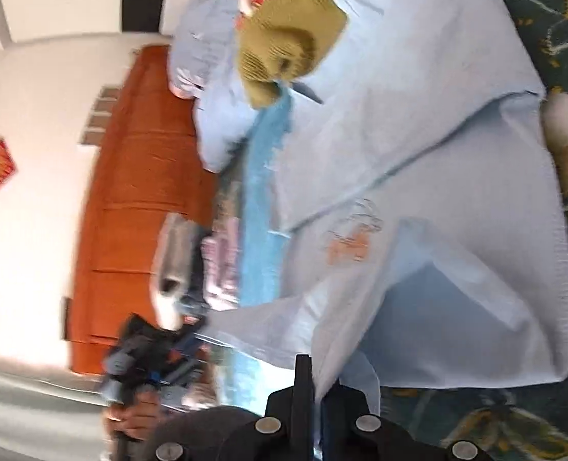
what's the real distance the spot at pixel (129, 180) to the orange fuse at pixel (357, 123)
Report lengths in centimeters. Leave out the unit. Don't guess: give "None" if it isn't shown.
None

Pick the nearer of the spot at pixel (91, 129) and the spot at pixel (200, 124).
spot at pixel (200, 124)

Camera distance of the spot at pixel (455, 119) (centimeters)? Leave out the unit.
13.6

